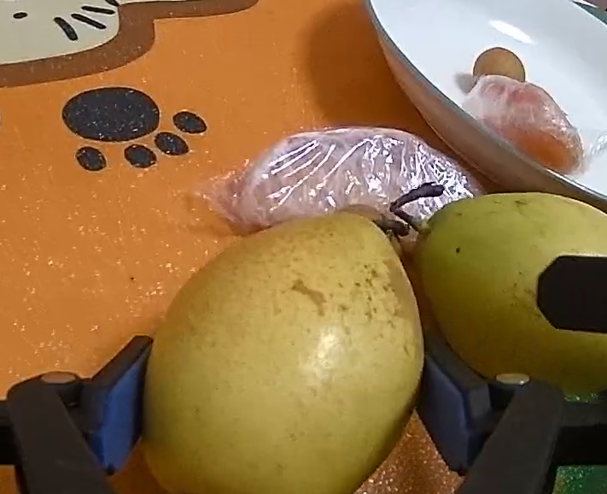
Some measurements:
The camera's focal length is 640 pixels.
The estimated distance from the yellower pear @ x=287, y=362 to the point at x=375, y=241 is 0.041m.
The estimated distance from the point at x=6, y=135 to the point at x=559, y=113 is 0.206m.
The estimated distance from the point at x=162, y=235 to the point at x=113, y=405 is 0.097m.
